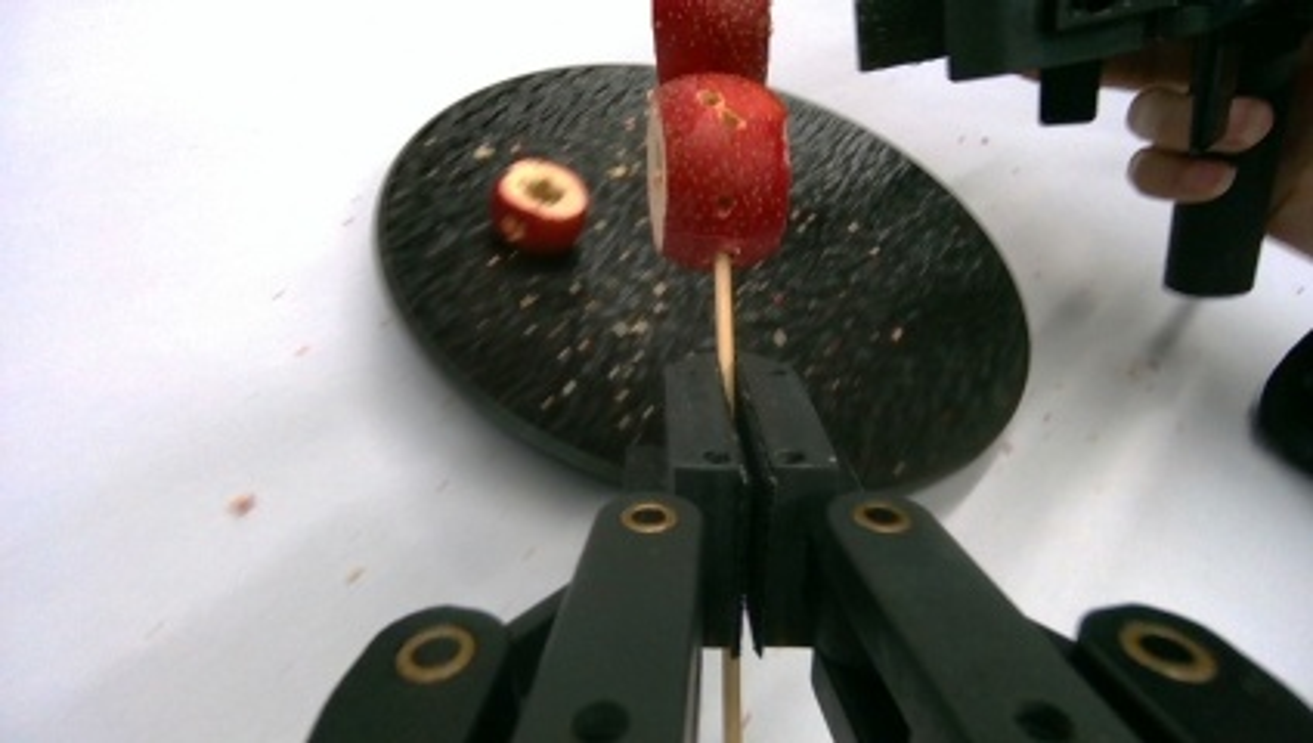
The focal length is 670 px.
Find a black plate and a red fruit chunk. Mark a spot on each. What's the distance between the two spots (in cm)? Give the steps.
Black plate: at (881, 301), depth ≈ 22.9 cm
Red fruit chunk: at (540, 193), depth ≈ 20.9 cm
Offset in the image plane ≈ 11.7 cm
Depth offset = 22.9 − 20.9 = 2.0 cm
Total distance = √(offset in the image plane² + depth offset²) = √(11.7² + 2.0²) = 11.9 cm
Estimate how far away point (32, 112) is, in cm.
22.8
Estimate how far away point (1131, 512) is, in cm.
20.3
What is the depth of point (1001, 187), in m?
0.319
